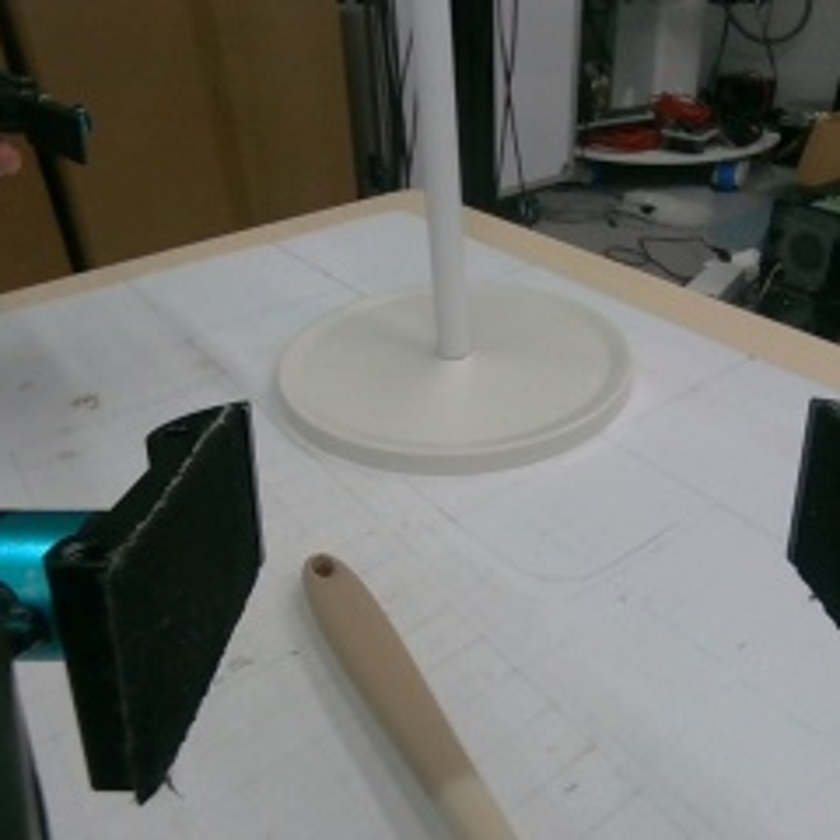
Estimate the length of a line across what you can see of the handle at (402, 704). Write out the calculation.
Physical size ≈ 1.9 cm
Endpoints: (380, 719), (430, 686)
Size in pixels = √((430 − 380)² + (719 − 686)²) = 60 px
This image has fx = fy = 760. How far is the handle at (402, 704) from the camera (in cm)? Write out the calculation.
Distance = focal length × physical size / size in pixels = 760 × 1.9 / 60 = 24.1 cm
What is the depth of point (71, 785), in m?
0.245
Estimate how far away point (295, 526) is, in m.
0.348
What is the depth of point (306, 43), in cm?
199.0
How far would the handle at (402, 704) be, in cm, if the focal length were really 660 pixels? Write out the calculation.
Distance = focal length × physical size / size in pixels = 660 × 1.9 / 60 = 20.9 cm
